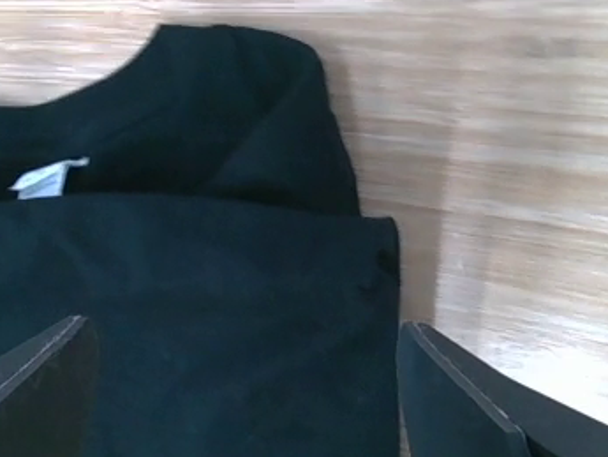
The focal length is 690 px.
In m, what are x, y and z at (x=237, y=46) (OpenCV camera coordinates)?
(-0.025, -0.066, 0.252)

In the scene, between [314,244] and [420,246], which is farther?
[420,246]

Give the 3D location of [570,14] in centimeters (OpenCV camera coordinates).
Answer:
(7.9, -6.3, 21.3)

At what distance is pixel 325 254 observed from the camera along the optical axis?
20.4 cm

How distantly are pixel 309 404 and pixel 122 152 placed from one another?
12.7 cm

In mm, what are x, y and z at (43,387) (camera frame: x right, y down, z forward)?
(-43, 26, 111)

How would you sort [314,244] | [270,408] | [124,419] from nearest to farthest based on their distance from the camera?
[314,244] < [270,408] < [124,419]

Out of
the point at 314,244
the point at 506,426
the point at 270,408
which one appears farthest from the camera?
the point at 270,408

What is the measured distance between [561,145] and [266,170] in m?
0.091

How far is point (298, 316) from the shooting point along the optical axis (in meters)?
0.217

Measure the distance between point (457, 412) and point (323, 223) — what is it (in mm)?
106

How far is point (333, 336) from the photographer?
0.703ft

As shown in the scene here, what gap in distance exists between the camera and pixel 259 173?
0.741 ft

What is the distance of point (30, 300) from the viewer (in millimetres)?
272

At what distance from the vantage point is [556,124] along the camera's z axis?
0.217 m

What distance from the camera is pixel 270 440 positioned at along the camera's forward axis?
0.236 metres

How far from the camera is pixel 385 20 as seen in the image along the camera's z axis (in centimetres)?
23.6

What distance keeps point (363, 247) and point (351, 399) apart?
0.053m

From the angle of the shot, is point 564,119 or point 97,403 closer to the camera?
point 564,119

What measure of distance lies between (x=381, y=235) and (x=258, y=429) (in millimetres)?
85

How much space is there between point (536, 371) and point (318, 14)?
0.462ft

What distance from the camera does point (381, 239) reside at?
7.88 inches

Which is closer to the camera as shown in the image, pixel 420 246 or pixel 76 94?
pixel 420 246
